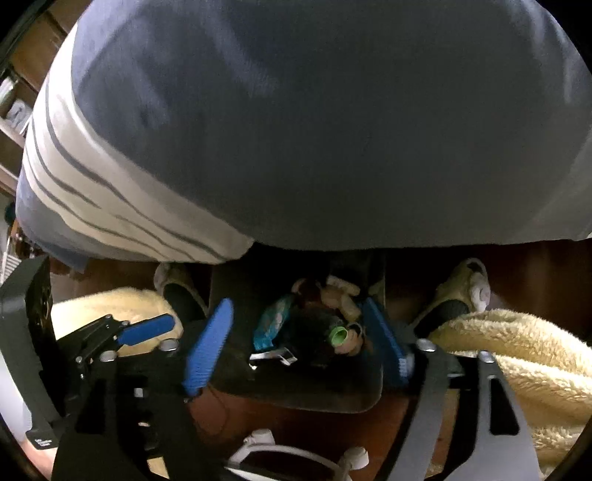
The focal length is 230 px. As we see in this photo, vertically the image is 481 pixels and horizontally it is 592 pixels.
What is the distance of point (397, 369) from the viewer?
0.208 feet

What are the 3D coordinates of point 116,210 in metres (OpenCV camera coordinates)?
(-0.132, -0.025, 0.130)

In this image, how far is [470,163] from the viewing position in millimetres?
69

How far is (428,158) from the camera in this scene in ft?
0.24

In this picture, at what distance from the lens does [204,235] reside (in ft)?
0.58

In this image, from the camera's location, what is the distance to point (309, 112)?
64mm

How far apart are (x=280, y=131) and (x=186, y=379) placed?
0.09m

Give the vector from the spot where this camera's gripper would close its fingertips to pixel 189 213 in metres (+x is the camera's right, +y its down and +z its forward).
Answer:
(-0.071, -0.057, 0.010)

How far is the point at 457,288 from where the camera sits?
30.0cm

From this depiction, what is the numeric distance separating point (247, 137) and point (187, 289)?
0.47 meters

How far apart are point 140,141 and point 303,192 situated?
0.08m

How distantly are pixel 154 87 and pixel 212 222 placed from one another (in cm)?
11.3

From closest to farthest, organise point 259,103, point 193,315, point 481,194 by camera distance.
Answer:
point 259,103 < point 481,194 < point 193,315

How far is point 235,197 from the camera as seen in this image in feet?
0.39

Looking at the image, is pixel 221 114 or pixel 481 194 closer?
pixel 221 114

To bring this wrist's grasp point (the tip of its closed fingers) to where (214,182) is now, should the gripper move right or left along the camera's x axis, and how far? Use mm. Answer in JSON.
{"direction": "left", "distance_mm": 41}

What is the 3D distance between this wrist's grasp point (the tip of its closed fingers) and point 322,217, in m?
0.05

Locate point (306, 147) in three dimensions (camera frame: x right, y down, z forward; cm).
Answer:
(0.4, -3.6, 7.9)

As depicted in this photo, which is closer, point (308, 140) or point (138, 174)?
point (308, 140)

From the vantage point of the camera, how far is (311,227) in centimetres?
14.7

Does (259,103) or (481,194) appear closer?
(259,103)

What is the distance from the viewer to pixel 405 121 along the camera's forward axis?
0.199ft

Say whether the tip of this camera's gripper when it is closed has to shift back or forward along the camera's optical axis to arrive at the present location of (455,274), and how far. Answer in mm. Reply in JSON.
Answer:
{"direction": "forward", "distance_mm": 194}

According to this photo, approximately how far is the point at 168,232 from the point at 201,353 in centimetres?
12.1

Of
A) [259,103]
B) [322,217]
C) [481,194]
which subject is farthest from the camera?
[322,217]

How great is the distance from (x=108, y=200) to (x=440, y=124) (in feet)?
0.62

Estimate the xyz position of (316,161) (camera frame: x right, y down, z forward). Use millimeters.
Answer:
(8, -33, 86)
